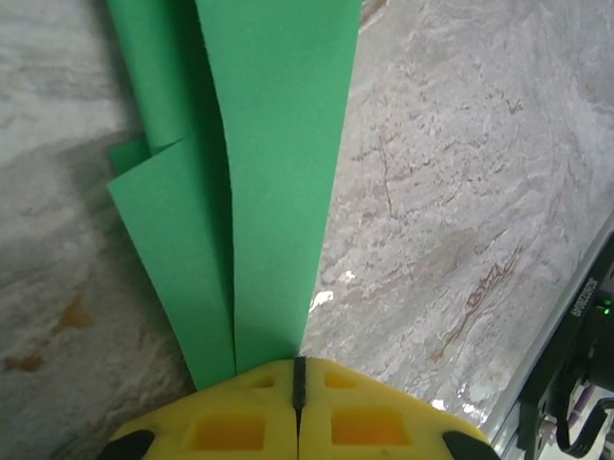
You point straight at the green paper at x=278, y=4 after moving 0.3 cm to the left and 7.2 cm up.
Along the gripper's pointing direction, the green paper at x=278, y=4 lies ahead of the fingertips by 0.7 cm.
